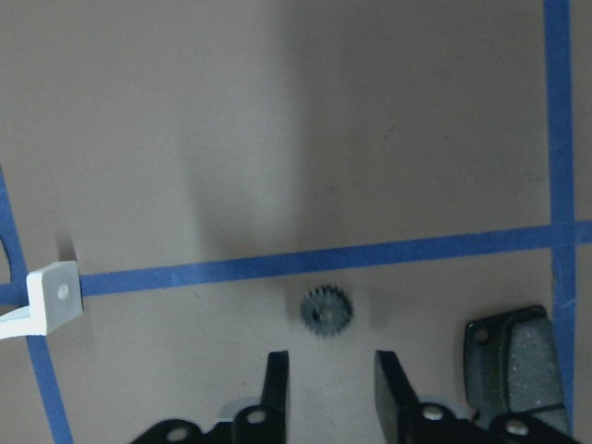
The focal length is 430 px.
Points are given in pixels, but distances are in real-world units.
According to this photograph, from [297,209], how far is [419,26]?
88 millimetres

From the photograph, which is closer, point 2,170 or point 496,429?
point 496,429

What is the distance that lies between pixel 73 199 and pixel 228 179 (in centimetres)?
6.9

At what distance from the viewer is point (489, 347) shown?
0.19 meters

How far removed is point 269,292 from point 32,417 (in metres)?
0.14

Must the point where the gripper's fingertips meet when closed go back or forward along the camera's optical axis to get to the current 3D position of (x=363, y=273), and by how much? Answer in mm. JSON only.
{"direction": "forward", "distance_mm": 30}

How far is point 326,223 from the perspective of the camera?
7.32 inches

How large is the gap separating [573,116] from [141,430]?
24.1 cm

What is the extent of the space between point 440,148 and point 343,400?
124mm

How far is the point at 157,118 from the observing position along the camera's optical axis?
0.18 m

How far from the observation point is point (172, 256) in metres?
0.19

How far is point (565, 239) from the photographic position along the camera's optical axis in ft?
0.61

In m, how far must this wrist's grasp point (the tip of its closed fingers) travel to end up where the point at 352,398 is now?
0.05

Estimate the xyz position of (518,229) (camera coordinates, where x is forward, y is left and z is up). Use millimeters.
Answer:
(184, -94, -4)

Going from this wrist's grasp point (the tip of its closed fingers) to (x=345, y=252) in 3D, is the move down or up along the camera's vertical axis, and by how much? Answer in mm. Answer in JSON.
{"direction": "up", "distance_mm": 45}

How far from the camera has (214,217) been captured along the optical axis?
0.19 meters

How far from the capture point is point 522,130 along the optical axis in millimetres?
176

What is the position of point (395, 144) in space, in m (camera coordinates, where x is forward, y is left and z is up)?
(0.179, -0.040, 0.032)

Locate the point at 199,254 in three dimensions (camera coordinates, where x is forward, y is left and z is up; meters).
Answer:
(0.190, 0.045, -0.015)

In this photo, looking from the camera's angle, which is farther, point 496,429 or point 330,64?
point 330,64

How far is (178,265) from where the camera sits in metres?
0.19

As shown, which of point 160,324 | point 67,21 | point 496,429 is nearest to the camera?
point 496,429

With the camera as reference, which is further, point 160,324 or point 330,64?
point 160,324

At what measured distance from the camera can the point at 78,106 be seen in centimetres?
17.8

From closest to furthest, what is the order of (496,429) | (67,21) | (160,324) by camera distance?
(496,429)
(67,21)
(160,324)

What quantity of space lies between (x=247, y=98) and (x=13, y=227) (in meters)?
0.12

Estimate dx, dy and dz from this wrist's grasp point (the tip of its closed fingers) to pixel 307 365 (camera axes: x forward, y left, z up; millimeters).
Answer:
(40, 8, -9)
